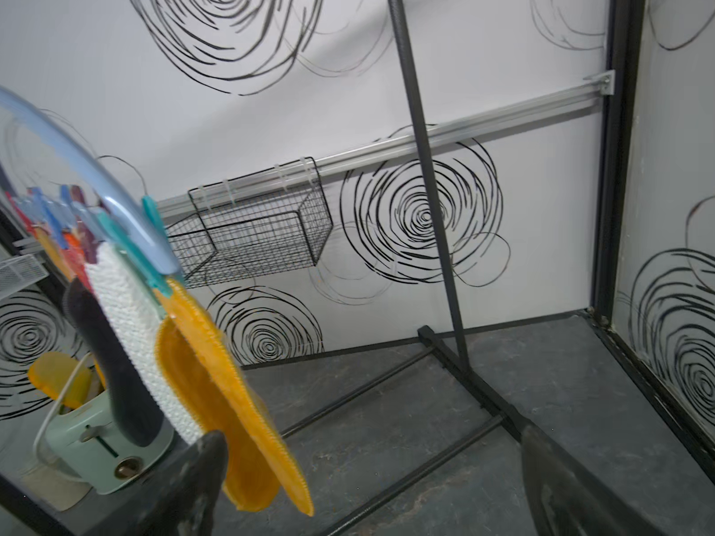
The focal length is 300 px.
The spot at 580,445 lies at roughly 39.2 cm from the camera.
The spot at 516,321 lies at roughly 63.6 cm from the camera.
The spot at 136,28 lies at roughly 50.3 cm from the camera.
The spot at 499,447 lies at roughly 42.7 cm from the camera.
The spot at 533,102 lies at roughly 45.2 cm from the camera.
